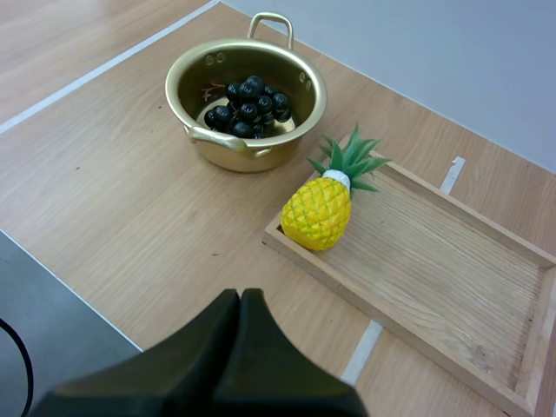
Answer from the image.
> Camera-to-spot at x=286, y=261 range, in mm?
That's 331 millimetres.
> Is the spot at x=414, y=247 or the spot at x=301, y=38 the nearer one?
The spot at x=414, y=247, it seems.
> The wooden tray @ x=434, y=269 is how far from the camera, in mm?
I'd say 335 millimetres.
> Check whether the distance from the camera to the spot at x=248, y=307 is below 47 millimetres.
no
